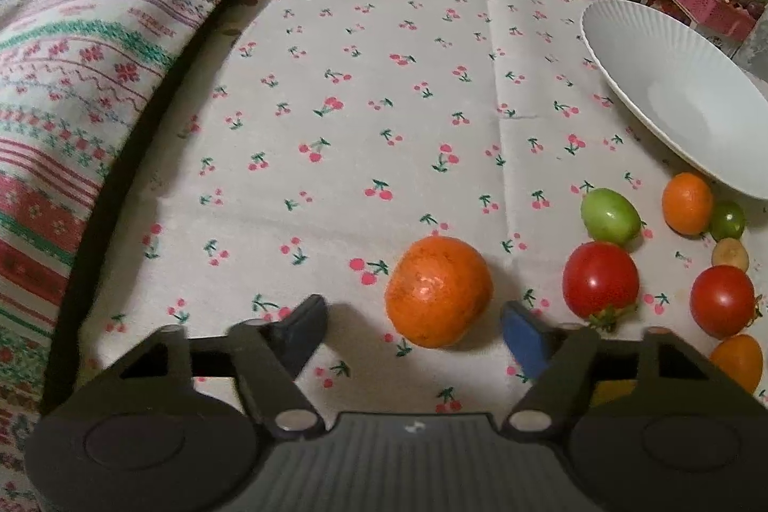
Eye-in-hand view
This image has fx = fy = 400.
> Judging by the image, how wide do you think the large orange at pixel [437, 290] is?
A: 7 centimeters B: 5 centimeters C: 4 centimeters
C
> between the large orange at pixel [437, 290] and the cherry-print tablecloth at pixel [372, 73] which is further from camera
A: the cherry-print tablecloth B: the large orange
A
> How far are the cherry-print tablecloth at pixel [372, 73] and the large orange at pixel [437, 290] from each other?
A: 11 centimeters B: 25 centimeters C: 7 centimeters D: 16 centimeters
D
